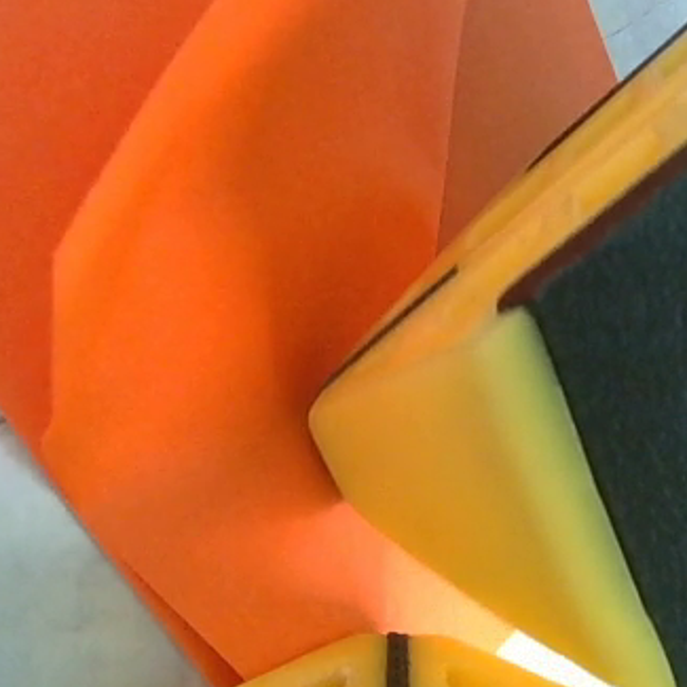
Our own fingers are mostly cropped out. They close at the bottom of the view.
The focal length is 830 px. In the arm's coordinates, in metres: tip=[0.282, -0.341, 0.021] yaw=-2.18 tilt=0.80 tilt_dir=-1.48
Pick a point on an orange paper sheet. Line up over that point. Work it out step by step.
Orange paper sheet: at (214, 284)
Going straight down, the gripper lands at: (377, 675)
Error right in the image ≈ -0.022 m
Error up in the image ≈ 0.043 m
Image right, in the arm's axes = (cos(yaw), sin(yaw)) = (cos(-2.18), sin(-2.18)) = (-0.572, -0.820)
Image up, in the arm's axes = (-sin(yaw), cos(yaw)) = (0.820, -0.572)
Move = error right × image right + error up × image up = -0.022 × (-0.572, -0.820) + 0.043 × (0.820, -0.572) = (0.048, -0.007) m
New position = tip + move = (0.282, -0.341) + (0.048, -0.007) = (0.330, -0.348) m
Distance to move = √(0.048² + (-0.007)²) = 0.049 m
Lined up to begin with (within 0.02 m)? 0.049 ≥ 0.02, so no
